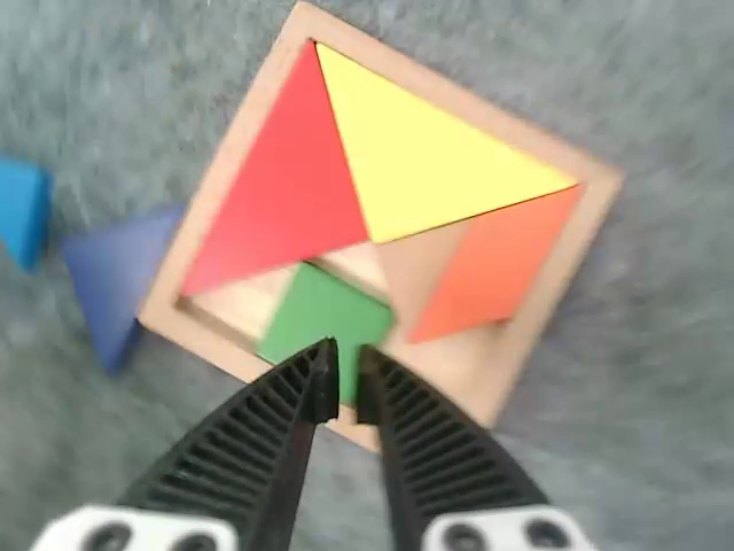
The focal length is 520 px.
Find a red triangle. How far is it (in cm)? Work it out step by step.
Location: (289, 211)
Edges: (242, 165), (365, 227)
Size in the image = √((365 - 242)² + (227 - 165)²) = 138 px
Physical size ≈ 4.9 cm
Distance = focal length · physical size / size in the image = 520 · 4.9 / 138 = 18.5 cm
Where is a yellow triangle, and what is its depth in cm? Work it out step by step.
Location: (427, 169)
Edges: (378, 241), (446, 113)
Size in the image = √((446 - 378)² + (241 - 113)²) = 145 px
Physical size ≈ 4.9 cm
Distance = focal length · physical size / size in the image = 520 · 4.9 / 145 = 17.6 cm
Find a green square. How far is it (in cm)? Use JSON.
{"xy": [322, 307], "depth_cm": 18.5}
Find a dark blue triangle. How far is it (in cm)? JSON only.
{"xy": [112, 263], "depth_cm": 18.9}
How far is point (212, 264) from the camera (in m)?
0.188
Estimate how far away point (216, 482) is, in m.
0.085
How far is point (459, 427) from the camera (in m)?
0.098
